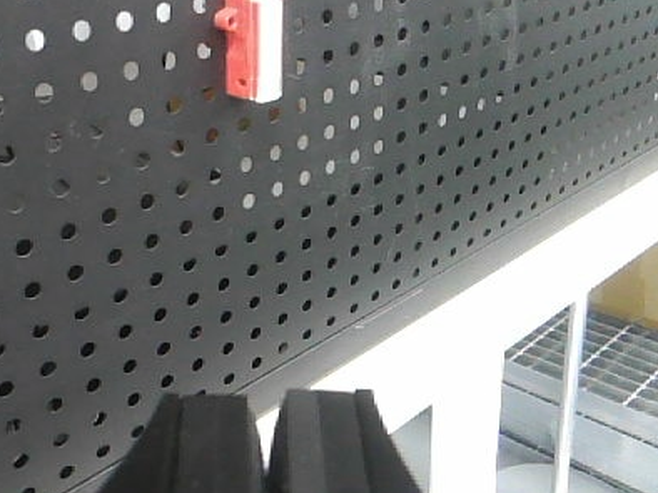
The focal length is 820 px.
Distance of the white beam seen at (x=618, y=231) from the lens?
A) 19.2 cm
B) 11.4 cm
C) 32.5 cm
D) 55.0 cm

D) 55.0 cm

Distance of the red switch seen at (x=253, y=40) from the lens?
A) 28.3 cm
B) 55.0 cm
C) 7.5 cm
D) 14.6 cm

A) 28.3 cm

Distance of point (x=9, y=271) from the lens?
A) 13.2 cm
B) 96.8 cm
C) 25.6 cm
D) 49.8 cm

C) 25.6 cm

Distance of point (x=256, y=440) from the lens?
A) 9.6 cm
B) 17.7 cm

A) 9.6 cm

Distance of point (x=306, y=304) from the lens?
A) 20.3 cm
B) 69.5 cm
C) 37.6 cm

C) 37.6 cm

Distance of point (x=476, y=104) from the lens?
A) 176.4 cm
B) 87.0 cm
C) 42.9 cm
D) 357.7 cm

C) 42.9 cm

